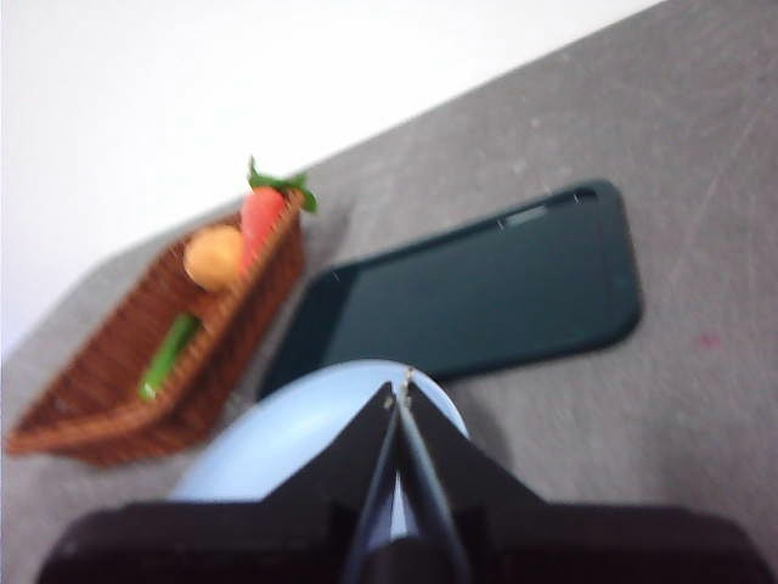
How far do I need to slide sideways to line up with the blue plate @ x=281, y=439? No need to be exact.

left by 7 cm

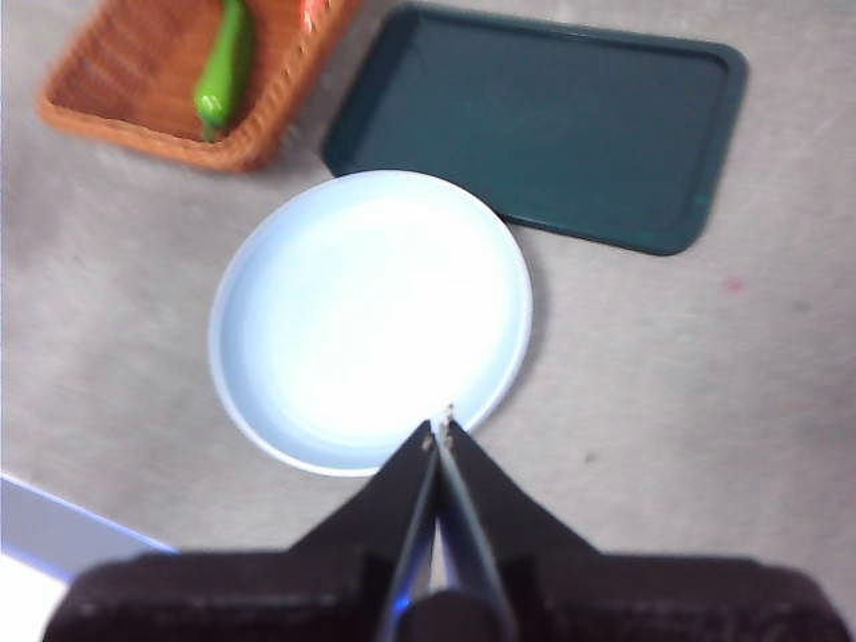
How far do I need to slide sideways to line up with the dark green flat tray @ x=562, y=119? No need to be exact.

right by 9 cm

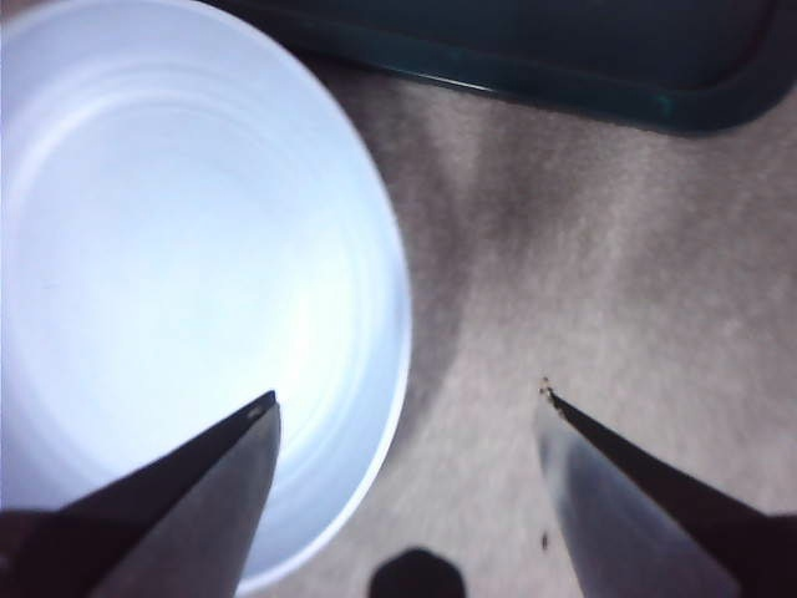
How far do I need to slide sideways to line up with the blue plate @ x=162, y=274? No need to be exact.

left by 9 cm

